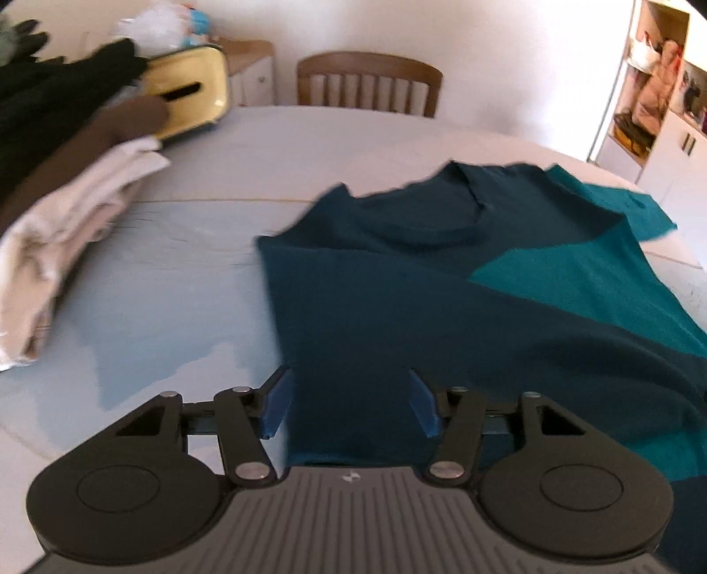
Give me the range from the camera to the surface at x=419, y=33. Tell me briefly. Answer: 30.5 inches, roughly.
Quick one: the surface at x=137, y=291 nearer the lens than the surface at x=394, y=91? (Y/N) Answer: Y.
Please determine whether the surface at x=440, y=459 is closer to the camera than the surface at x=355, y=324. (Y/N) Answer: Y.
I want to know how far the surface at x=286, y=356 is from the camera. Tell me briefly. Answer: Estimated at 7.8 inches.
